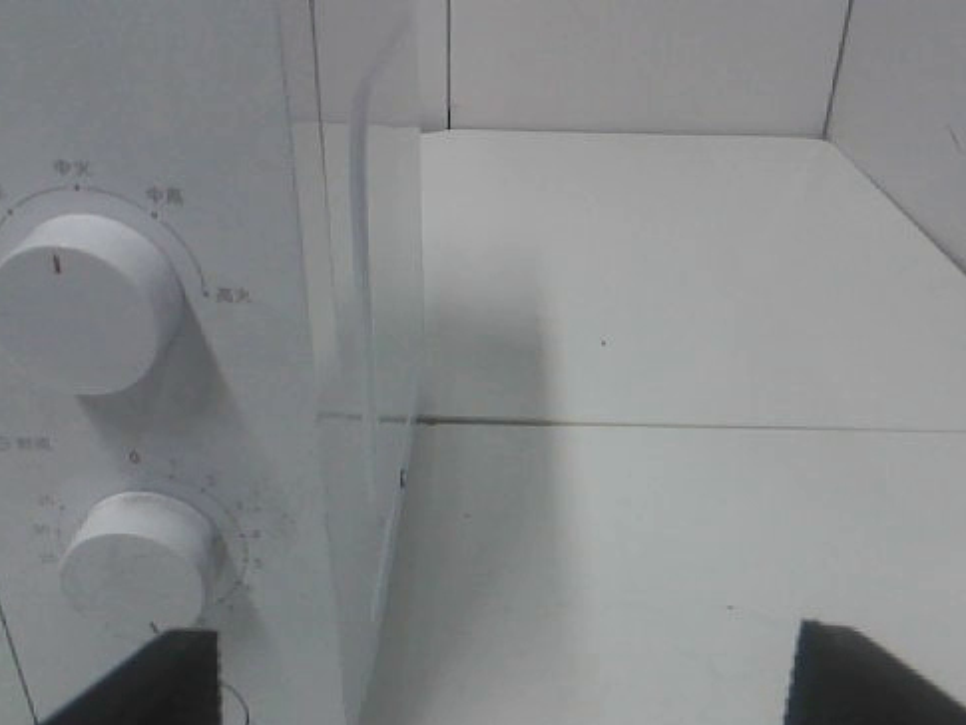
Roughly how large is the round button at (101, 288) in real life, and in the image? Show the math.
Real size ≈ 4.1 cm
Edge pixels: (21, 368), (150, 240)
Apparent size = √((150 - 21)² + (368 - 240)²) = 182 px
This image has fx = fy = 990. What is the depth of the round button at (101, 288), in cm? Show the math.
Depth = focal length × real size / apparent size = 990 × 4.1 / 182 = 22.3 cm
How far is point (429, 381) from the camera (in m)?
0.60
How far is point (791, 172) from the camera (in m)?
1.00
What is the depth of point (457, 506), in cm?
49.1
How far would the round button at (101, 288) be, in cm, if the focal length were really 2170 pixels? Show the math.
Depth = focal length × real size / apparent size = 2170 × 4.1 / 182 = 48.9 cm
